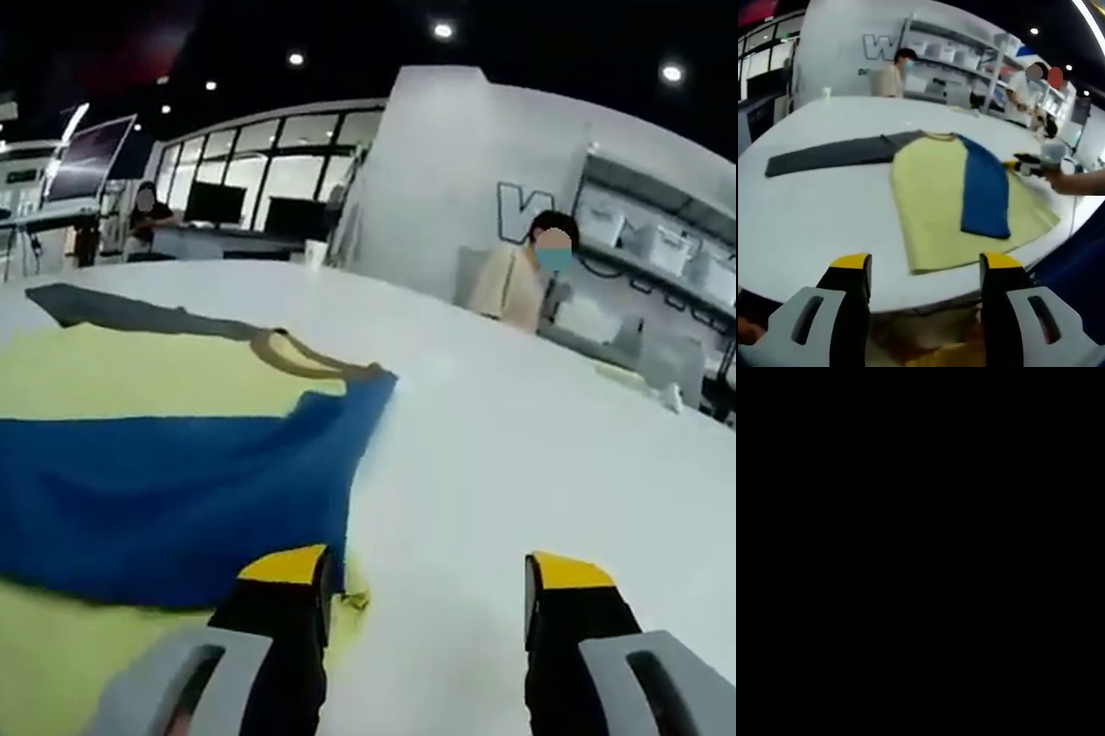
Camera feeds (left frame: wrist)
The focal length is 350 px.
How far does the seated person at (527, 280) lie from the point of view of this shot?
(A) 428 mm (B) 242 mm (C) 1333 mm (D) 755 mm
(C)

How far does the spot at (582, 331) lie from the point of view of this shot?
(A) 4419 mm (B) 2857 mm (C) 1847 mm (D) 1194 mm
(C)

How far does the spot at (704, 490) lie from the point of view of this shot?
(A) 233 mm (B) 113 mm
(A)

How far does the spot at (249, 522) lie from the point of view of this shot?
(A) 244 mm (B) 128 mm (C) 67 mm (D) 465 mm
(B)

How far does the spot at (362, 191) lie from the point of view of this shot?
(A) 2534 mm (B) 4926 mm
(A)

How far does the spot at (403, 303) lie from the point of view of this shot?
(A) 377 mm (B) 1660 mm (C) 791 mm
(C)

